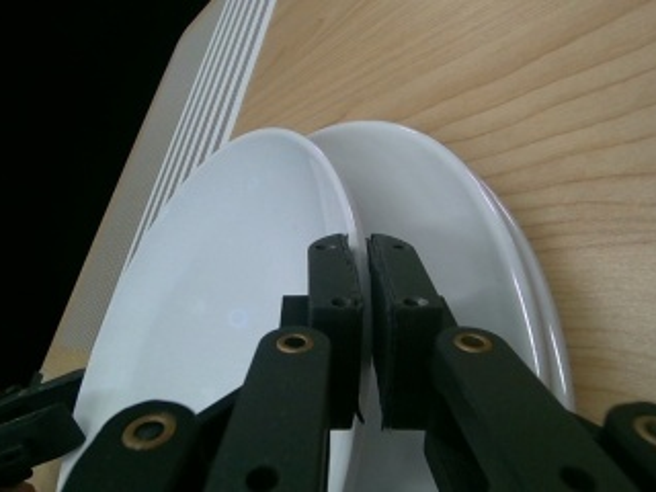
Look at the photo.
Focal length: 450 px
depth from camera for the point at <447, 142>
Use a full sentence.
Looking through the camera, the point at <447, 142> is about 16.0 centimetres away.

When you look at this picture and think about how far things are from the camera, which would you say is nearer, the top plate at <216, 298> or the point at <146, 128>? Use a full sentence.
Between the point at <146, 128> and the top plate at <216, 298>, the nearer to the camera turns out to be the top plate at <216, 298>.

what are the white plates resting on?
they're resting on a light wood-grain surface.

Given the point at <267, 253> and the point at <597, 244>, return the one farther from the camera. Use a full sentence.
Checking the point at <267, 253> against the point at <597, 244>, the farther from the camera turns out to be the point at <267, 253>.

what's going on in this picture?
a black robot gripper is closed on the rim of a white plate, with more white plates beneath it on a light wood surface.

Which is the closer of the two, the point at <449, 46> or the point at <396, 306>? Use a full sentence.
The point at <449, 46> and the point at <396, 306> differ in depth, and the closer of them is the point at <396, 306>.

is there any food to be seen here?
no, there's no food.

